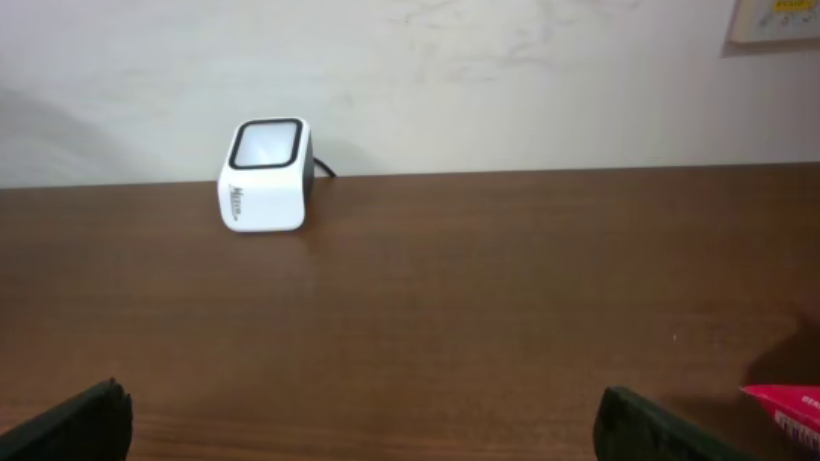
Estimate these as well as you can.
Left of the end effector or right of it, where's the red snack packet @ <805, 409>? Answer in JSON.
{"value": "right"}
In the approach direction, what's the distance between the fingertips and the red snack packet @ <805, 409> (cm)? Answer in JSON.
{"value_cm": 9.9}
